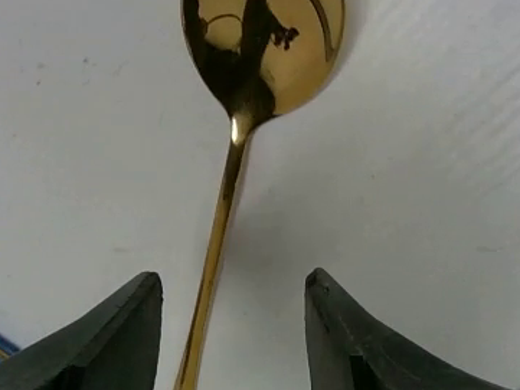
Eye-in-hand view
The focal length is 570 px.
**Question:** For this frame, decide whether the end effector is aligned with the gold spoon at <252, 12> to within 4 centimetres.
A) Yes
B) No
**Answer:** B

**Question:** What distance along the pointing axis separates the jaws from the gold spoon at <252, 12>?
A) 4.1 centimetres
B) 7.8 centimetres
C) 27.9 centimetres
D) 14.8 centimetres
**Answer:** A

